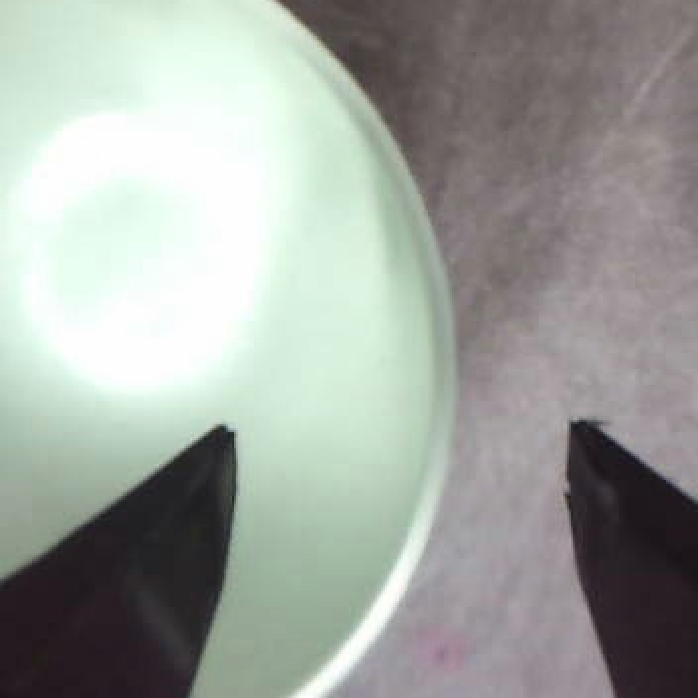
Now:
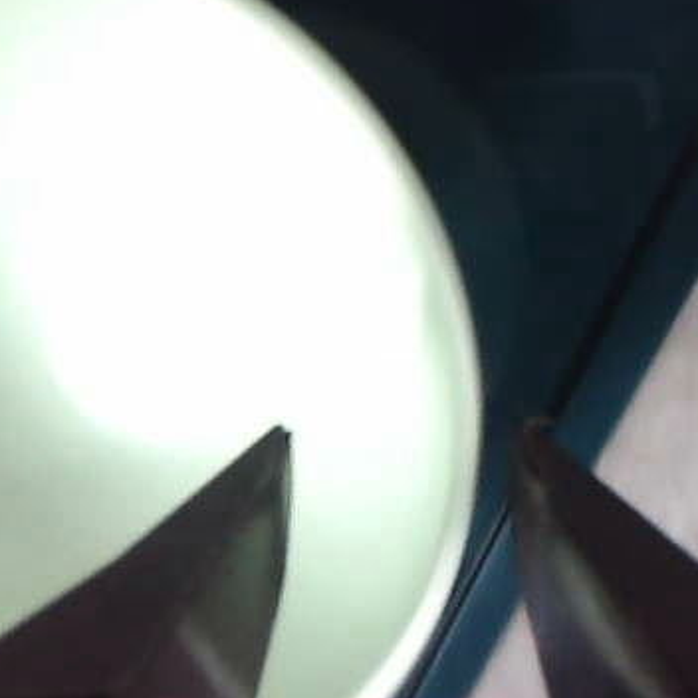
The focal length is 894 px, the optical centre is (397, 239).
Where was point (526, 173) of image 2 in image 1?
out of view
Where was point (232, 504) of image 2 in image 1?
on the gripper
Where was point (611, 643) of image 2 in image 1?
on the gripper
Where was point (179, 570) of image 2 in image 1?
on the gripper
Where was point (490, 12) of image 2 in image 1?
out of view
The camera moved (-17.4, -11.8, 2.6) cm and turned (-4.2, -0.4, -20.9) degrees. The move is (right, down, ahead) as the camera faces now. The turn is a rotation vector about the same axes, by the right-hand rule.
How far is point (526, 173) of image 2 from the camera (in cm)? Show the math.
Same point in image 1: out of view, so can't triangulate
Depth by eye ≈ 16.4 cm
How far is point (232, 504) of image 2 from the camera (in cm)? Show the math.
Same point in image 1: it moves with the camera, so can't triangulate
Depth by eye ≈ 9.9 cm
